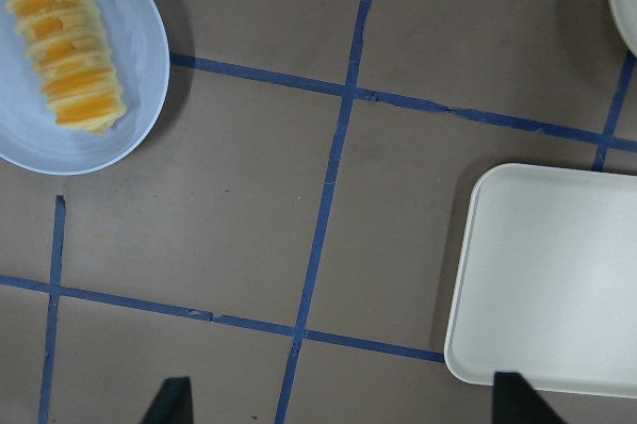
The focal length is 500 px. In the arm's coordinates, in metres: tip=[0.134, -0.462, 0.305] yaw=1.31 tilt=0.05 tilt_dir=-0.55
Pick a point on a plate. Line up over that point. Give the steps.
Plate: at (548, 299)
Going straight down, the gripper lands at: (320, 214)
Error right in the image ~ 0.220 m
Error up in the image ~ -0.090 m
Image right, in the arm's axes = (cos(yaw), sin(yaw)) = (cos(1.31), sin(1.31)) = (0.258, 0.966)
Image up, in the arm's axes = (-sin(yaw), cos(yaw)) = (-0.966, 0.258)
Move = error right * image right + error up * image up = 0.220 * (0.258, 0.966) + (-0.090) * (-0.966, 0.258) = (0.144, 0.189) m
Goal = tip + move = (0.134, -0.462) + (0.144, 0.189) = (0.278, -0.273) m
Length of the move = sqrt(0.144**2 + 0.189**2) = 0.238 m
Lined up already (within 0.02 m)? 0.238 >= 0.02, so no
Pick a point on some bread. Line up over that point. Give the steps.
Bread: at (52, 4)
Going straight down, the gripper lands at: (320, 214)
Error right in the image ~ -0.209 m
Error up in the image ~ 0.182 m
Image right, in the arm's axes = (cos(yaw), sin(yaw)) = (cos(1.31), sin(1.31)) = (0.258, 0.966)
Image up, in the arm's axes = (-sin(yaw), cos(yaw)) = (-0.966, 0.258)
Move = error right * image right + error up * image up = -0.209 * (0.258, 0.966) + 0.182 * (-0.966, 0.258) = (-0.230, -0.155) m
Goal = tip + move = (0.134, -0.462) + (-0.230, -0.155) = (-0.096, -0.617) m
Length of the move = sqrt((-0.230)**2 + (-0.155)**2) = 0.277 m
Lined up already (within 0.02 m)? 0.277 >= 0.02, so no
